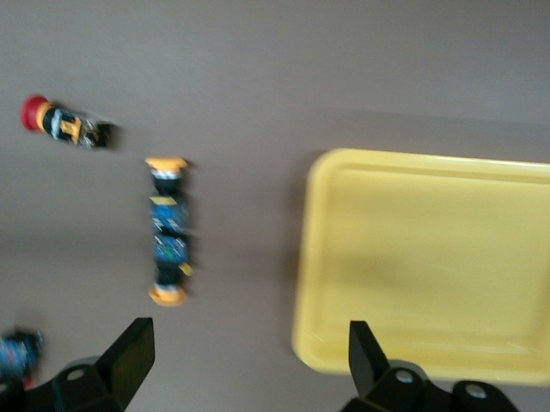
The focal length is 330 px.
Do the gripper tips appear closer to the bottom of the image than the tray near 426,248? yes
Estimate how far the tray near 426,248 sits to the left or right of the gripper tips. right by 185 mm
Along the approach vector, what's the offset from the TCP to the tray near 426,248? approx. 216 mm
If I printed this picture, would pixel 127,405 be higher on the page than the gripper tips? no
